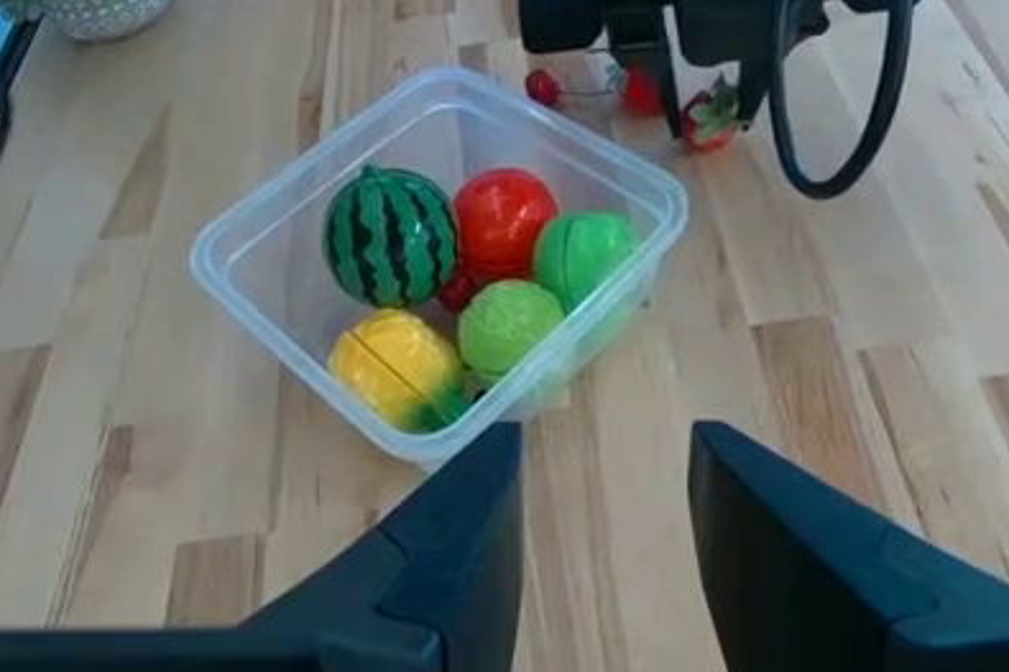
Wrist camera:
| the striped green melon at (392, 233) grip opening | 6.0cm |
